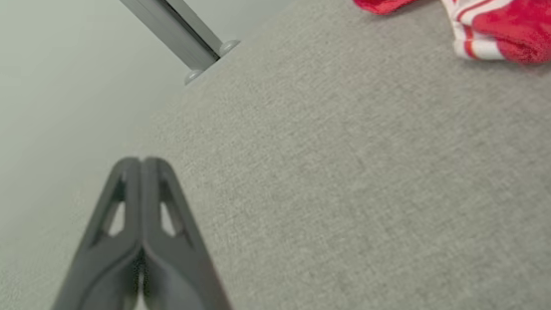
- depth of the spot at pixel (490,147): 22.0 cm.
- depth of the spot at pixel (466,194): 21.2 cm.
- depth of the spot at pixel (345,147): 26.2 cm.
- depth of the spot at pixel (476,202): 20.8 cm.
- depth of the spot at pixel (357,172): 24.7 cm.
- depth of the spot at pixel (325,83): 30.7 cm.
